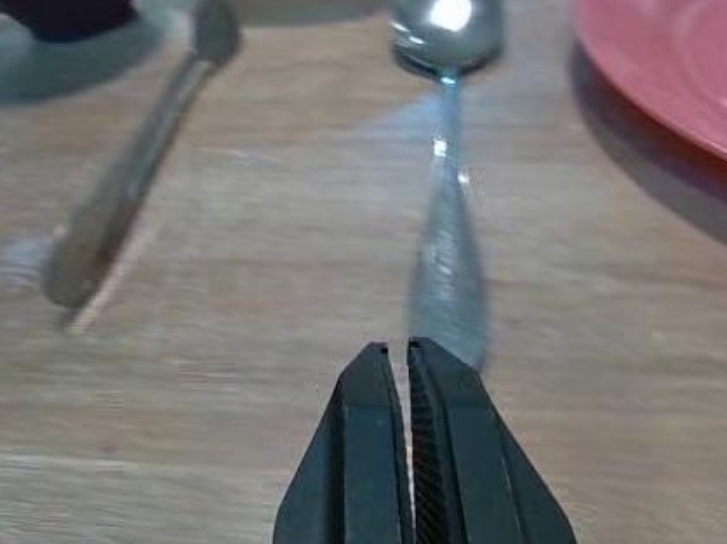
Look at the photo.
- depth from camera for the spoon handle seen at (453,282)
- Roughly 18.7 cm.
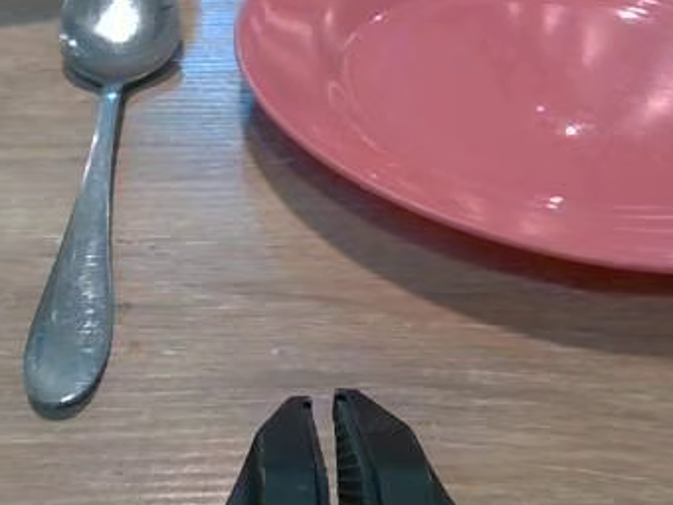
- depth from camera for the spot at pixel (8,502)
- Roughly 15.0 cm.
